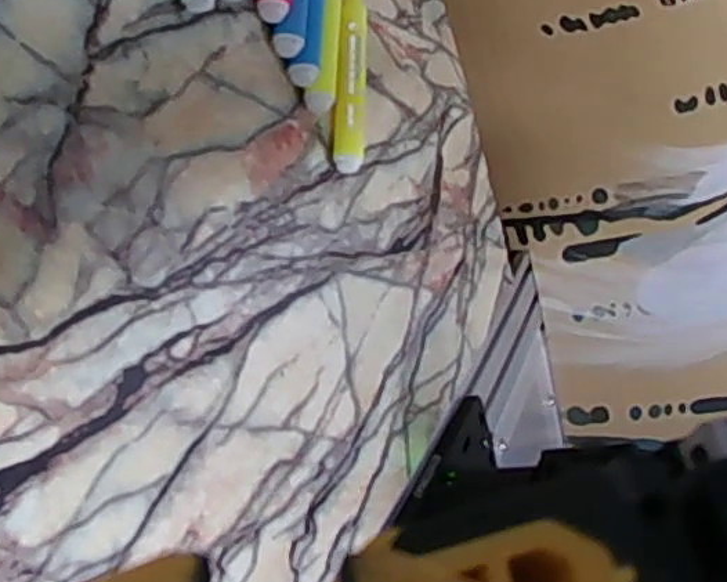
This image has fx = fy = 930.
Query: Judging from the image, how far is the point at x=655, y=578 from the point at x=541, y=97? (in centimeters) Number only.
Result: 64.6
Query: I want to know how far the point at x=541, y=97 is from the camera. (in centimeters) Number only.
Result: 73.9
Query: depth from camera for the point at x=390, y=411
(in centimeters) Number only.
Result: 51.1
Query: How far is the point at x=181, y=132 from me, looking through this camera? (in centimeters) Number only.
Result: 35.8
